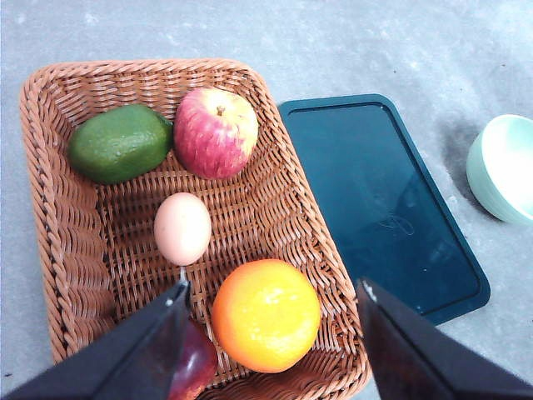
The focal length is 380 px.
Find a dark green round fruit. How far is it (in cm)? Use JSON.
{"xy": [122, 142], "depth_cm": 28.7}
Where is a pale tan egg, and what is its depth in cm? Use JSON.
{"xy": [181, 224], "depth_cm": 28.3}
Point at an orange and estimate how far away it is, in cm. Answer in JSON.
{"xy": [265, 314], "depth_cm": 25.3}
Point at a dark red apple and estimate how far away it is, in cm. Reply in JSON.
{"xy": [196, 366], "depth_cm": 23.1}
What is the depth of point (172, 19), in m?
0.445
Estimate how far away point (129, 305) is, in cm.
28.6
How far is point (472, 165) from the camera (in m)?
0.452
